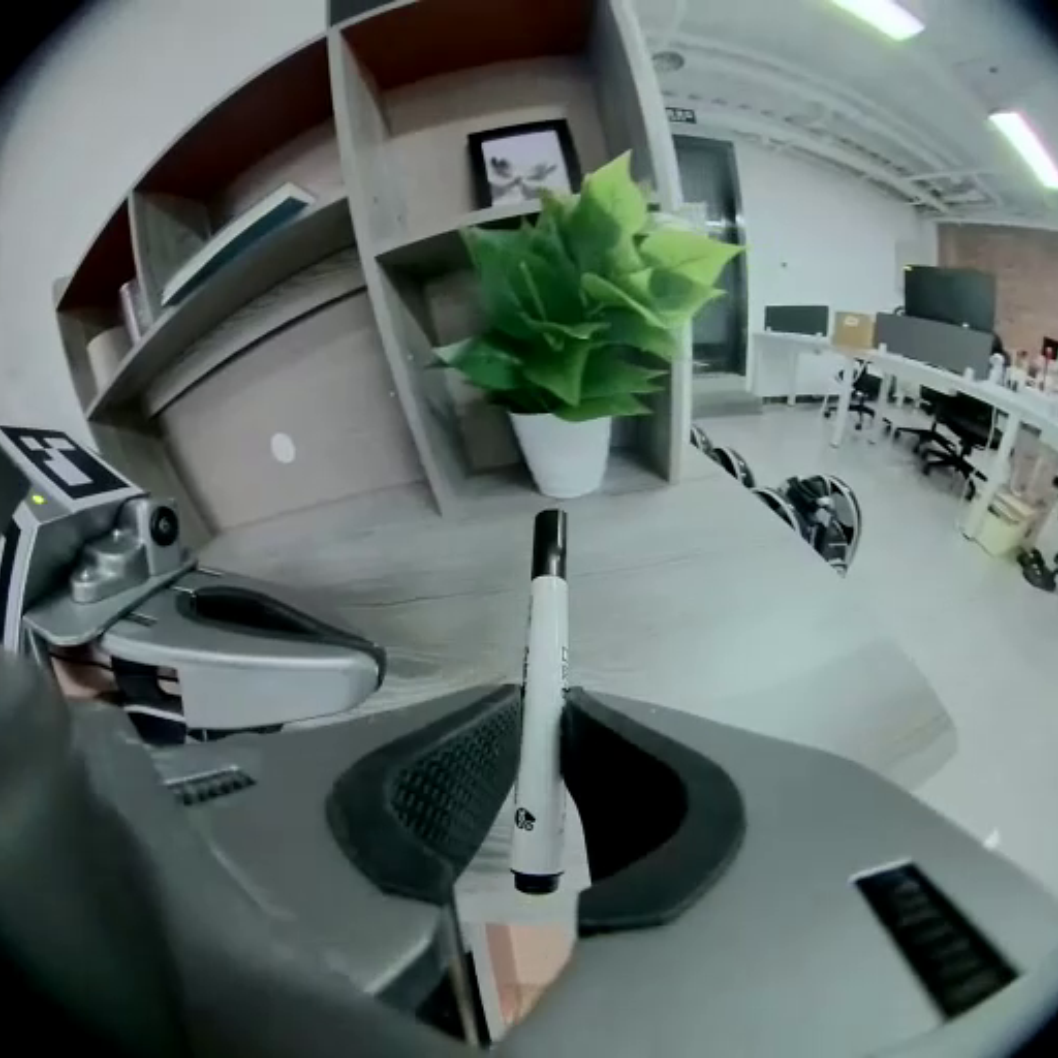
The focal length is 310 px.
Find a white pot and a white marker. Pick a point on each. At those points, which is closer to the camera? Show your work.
White pot: pixel (563, 453), depth ≈ 29.3 cm
White marker: pixel (540, 794), depth ≈ 8.6 cm
Compare the depths: 8.6 < 29.3
Answer: white marker
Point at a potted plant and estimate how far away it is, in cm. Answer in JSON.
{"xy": [592, 292], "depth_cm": 17.0}
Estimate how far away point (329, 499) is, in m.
0.46
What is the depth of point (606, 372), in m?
0.21
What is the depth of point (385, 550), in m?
0.30
